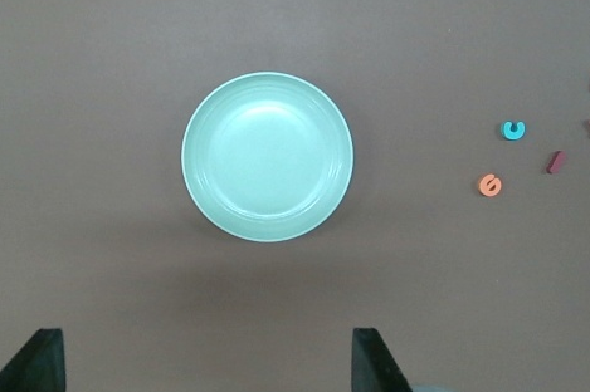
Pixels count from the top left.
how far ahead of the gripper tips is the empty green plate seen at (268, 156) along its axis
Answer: 41.7cm
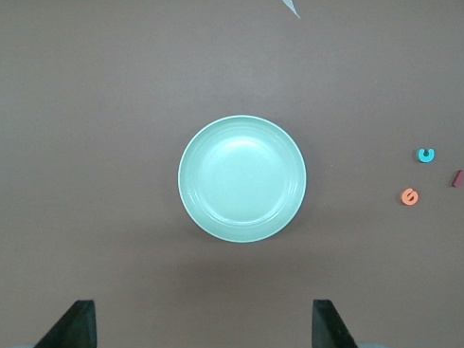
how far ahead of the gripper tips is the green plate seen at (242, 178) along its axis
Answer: 42.0cm
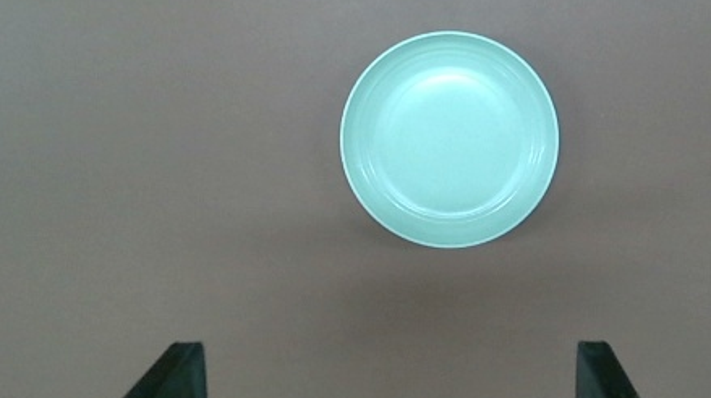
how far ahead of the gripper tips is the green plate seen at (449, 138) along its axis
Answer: 42.1cm
